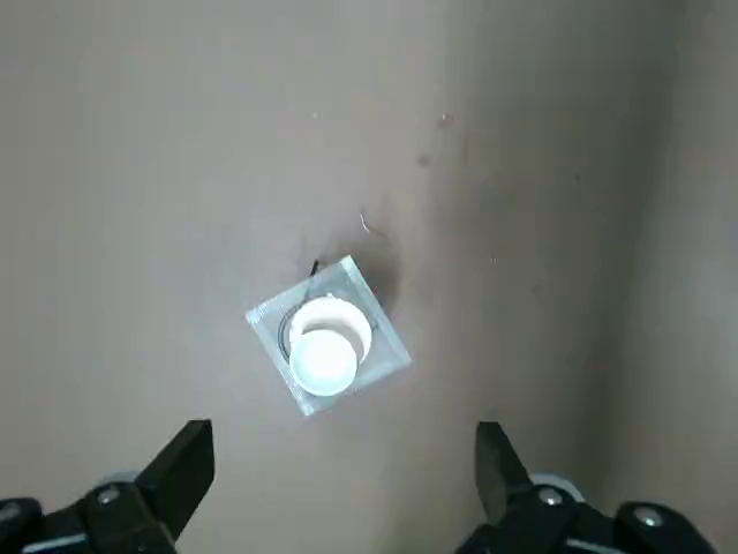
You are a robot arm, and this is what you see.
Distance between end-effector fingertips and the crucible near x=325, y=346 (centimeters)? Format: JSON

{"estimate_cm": 28.1}

